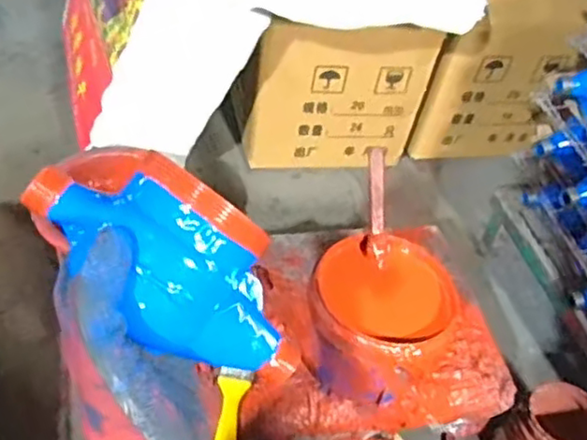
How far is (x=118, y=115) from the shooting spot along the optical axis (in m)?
1.002

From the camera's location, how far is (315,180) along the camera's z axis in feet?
4.052

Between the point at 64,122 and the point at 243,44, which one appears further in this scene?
the point at 64,122

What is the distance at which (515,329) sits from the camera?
1.040 m

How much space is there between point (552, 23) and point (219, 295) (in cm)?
100.8

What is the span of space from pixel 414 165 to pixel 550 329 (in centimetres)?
39.4

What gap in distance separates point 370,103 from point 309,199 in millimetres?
201

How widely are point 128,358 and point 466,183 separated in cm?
108.4

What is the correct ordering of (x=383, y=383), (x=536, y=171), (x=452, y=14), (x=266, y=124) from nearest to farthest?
(x=383, y=383)
(x=452, y=14)
(x=536, y=171)
(x=266, y=124)

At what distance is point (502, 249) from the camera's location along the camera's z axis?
1133 millimetres

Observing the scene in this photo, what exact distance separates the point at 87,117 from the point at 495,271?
2.433 feet

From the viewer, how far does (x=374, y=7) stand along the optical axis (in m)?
0.874

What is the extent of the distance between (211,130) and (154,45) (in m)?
0.342

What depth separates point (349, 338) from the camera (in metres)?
0.614

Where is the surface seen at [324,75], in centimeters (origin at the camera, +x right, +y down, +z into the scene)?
(4.8, -23.5, 108.0)

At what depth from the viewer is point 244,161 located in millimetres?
1214

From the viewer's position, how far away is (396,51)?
1.068m

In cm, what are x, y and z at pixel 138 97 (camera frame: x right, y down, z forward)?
(-24.1, -18.8, 98.9)

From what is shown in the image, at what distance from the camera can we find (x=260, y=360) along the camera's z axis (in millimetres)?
334

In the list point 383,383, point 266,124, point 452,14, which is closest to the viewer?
point 383,383

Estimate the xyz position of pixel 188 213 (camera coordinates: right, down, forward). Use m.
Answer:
(-0.049, -0.003, 0.296)

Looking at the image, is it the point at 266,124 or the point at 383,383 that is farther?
the point at 266,124
